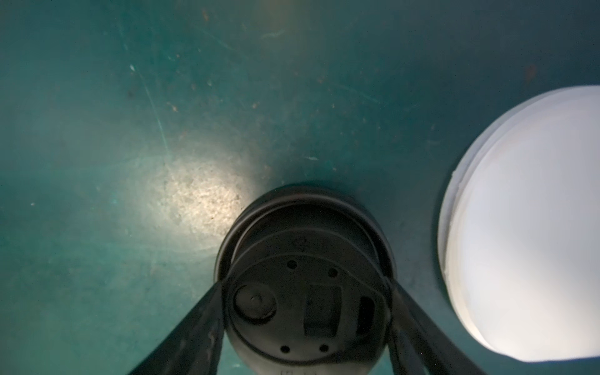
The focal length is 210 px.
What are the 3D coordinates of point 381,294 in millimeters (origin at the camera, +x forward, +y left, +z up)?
(80, -31, -41)

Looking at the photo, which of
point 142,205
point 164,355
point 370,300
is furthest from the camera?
point 142,205

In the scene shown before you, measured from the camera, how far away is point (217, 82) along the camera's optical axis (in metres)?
0.094

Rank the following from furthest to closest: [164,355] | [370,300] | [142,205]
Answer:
[142,205], [370,300], [164,355]

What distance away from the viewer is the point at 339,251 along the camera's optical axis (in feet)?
0.260

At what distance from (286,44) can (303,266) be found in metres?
0.086

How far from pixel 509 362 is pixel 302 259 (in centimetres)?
14.4

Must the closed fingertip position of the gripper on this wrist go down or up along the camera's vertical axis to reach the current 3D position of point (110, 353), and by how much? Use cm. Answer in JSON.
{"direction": "down", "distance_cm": 4.1}

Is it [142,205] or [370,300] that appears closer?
[370,300]

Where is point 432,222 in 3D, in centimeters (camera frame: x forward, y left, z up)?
(10.6, -6.6, -2.1)

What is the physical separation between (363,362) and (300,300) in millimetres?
34

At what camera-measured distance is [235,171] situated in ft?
0.330

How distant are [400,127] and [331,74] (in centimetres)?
3.9

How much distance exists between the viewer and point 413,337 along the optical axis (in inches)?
2.60

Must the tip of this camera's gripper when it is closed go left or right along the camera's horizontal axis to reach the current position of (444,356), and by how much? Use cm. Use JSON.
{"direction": "right", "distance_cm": 3.7}

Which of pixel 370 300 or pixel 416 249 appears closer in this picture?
pixel 370 300

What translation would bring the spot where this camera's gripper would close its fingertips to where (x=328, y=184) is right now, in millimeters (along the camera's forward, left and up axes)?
(7, -13, 48)

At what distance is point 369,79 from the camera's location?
0.094 meters

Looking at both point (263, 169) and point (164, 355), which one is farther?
point (263, 169)

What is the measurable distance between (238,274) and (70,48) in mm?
116

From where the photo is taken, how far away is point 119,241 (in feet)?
0.349

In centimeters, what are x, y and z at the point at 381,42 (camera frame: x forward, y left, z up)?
(9.2, -3.5, 5.5)

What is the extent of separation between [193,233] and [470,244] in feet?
0.450

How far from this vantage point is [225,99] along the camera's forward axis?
0.313 ft

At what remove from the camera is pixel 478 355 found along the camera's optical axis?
0.119 m

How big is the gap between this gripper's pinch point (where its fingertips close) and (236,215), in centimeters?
4.7

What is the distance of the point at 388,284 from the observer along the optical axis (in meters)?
0.085
